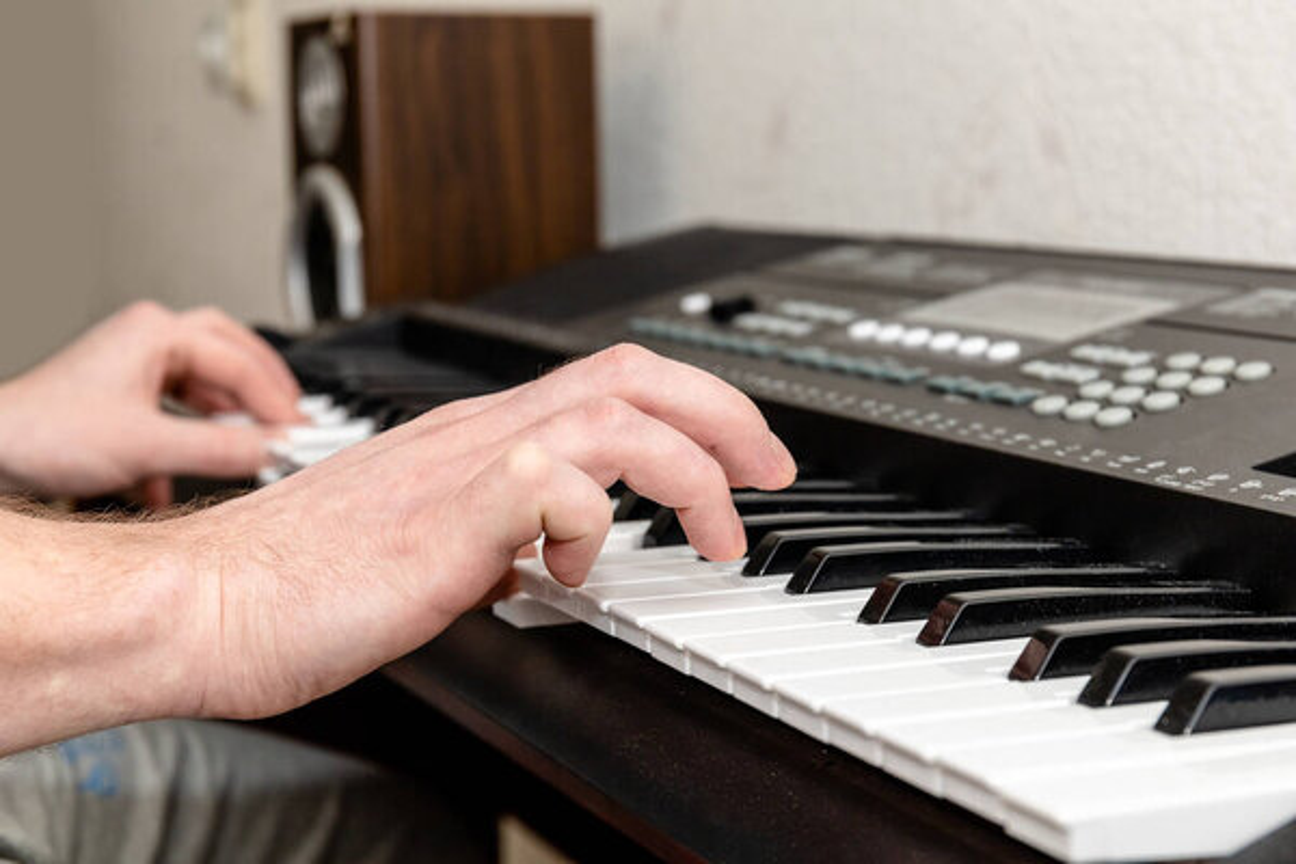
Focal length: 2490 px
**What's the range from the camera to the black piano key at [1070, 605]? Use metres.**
about 0.516 m

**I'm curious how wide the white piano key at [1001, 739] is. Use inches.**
about 0.7 in

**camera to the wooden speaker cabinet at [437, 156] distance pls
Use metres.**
about 1.141 m

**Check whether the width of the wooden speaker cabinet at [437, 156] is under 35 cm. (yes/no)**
yes

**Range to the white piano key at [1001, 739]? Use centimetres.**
about 44.3 cm

